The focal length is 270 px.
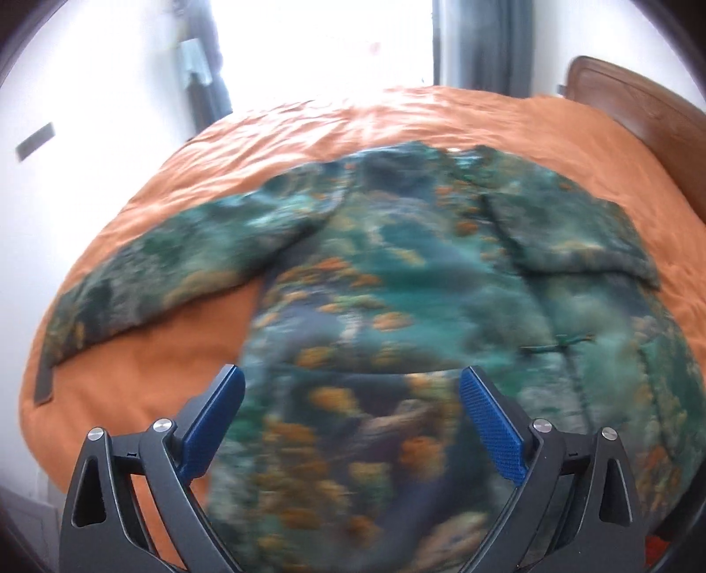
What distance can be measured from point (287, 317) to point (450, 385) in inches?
5.07

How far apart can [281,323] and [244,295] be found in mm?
67

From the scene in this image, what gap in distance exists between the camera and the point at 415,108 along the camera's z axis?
2.314 ft

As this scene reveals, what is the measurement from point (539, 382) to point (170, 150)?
2421 millimetres

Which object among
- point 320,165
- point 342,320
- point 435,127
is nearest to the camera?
point 342,320

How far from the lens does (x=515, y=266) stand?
24.1 centimetres

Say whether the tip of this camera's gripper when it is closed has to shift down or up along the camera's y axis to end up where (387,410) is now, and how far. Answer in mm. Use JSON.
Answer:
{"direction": "down", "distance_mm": 35}

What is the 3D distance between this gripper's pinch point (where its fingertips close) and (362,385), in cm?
4.4

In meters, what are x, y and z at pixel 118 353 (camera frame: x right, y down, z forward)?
(-0.247, 0.062, 0.209)

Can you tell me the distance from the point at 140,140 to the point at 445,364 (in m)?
2.13

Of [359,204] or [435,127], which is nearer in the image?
[359,204]

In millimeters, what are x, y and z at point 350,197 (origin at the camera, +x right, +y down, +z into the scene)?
(-1, -118, 315)

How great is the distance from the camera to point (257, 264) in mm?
247

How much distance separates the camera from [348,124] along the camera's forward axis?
1.950 feet

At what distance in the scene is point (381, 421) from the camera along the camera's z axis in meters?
0.15

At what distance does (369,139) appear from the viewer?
506 millimetres

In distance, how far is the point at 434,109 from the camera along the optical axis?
2.323 feet

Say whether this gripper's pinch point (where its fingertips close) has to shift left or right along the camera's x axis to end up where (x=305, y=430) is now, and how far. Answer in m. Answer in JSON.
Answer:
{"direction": "left", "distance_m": 0.027}

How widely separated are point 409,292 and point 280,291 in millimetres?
109

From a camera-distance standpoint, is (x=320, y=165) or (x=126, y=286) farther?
(x=320, y=165)

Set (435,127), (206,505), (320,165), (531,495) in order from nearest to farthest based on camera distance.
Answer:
(531,495)
(206,505)
(320,165)
(435,127)

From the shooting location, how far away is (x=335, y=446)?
14.3 cm

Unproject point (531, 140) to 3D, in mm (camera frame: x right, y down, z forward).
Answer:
(525, -452, 577)

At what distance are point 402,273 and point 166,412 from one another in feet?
0.78

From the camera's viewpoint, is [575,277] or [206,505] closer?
[206,505]

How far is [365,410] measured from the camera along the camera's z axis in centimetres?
15.7

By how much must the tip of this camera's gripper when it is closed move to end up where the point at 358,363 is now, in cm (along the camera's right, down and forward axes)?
(0.5, 1.0, 4.7)
